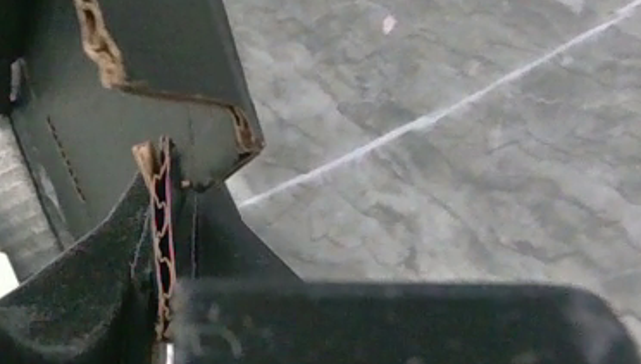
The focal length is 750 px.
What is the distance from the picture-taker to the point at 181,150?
5.29 inches

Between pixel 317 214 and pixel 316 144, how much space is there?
0.92 inches

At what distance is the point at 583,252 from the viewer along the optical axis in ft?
0.74

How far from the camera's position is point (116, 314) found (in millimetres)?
73

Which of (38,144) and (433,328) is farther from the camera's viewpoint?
(38,144)

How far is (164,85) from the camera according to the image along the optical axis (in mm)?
101

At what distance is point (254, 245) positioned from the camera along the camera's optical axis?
100 mm

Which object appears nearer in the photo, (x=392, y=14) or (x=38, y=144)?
(x=38, y=144)

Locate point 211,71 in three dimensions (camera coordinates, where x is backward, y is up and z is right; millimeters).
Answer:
(-106, 16, -16)

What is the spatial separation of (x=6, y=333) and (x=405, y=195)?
0.688 ft

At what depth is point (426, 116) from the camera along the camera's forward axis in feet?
0.79

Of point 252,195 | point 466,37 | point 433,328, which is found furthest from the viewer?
point 252,195

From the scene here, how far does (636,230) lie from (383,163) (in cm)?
7.3

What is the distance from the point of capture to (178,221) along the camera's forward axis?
10.8cm

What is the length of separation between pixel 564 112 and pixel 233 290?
0.683 ft

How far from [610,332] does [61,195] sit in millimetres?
196

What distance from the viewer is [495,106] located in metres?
0.23

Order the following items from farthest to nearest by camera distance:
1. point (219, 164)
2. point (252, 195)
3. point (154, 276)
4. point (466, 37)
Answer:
point (252, 195) → point (466, 37) → point (219, 164) → point (154, 276)

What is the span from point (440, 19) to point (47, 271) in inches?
7.10

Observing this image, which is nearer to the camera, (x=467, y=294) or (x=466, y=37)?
(x=467, y=294)

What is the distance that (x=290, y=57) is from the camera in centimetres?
25.8

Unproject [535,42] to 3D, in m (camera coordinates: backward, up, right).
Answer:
(-0.232, 0.042, 0.064)

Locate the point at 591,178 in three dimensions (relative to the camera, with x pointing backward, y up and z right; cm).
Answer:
(-22.5, 0.2, 7.6)
